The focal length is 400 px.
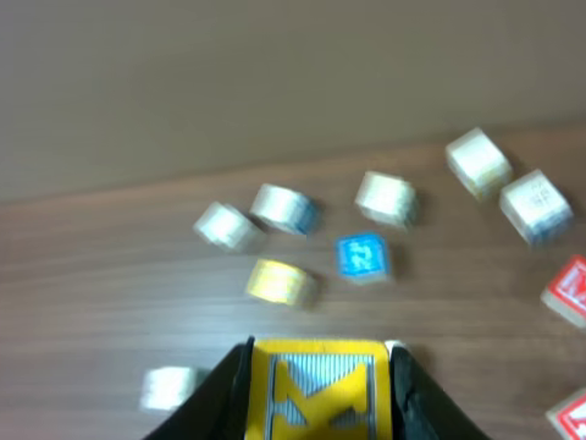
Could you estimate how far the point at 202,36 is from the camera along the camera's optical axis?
10.91 inches

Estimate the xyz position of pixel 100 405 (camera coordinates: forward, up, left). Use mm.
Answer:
(398, -180, 186)

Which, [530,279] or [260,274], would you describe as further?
[260,274]

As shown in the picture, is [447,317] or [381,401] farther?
[447,317]

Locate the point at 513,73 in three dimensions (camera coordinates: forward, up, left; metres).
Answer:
(0.271, 0.105, -0.158)

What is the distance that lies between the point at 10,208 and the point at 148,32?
463 millimetres

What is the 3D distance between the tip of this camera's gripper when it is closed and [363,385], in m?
0.015

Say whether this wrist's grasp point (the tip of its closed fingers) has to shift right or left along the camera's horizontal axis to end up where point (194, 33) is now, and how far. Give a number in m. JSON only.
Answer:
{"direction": "left", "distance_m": 0.074}

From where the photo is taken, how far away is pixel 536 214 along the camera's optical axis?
0.883 feet

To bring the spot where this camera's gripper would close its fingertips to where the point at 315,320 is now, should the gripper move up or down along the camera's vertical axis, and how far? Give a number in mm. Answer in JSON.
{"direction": "down", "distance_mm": 52}

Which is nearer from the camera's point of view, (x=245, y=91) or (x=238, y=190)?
(x=245, y=91)

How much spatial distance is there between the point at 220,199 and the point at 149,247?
9.8 centimetres

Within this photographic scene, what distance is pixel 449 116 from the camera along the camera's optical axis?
12.73 inches

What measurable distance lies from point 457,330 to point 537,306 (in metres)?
0.060

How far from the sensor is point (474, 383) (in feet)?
0.891

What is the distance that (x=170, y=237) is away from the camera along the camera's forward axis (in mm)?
448

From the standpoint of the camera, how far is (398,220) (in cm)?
32.2

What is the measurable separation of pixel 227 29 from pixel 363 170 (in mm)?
176

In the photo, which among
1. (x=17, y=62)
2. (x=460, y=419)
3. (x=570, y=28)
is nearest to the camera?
(x=460, y=419)

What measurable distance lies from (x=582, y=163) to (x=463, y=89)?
11.4 centimetres

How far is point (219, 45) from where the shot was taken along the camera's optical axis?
11.16 inches

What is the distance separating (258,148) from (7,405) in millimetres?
388

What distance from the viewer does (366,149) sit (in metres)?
0.385

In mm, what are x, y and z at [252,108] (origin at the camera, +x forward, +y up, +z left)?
(346, 97, 35)

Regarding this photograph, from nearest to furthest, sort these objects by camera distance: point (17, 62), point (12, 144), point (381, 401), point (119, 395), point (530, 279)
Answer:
point (381, 401) → point (530, 279) → point (17, 62) → point (119, 395) → point (12, 144)

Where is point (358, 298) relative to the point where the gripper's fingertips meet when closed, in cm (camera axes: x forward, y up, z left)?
(23.6, -3.2, -4.9)

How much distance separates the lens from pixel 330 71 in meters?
0.293
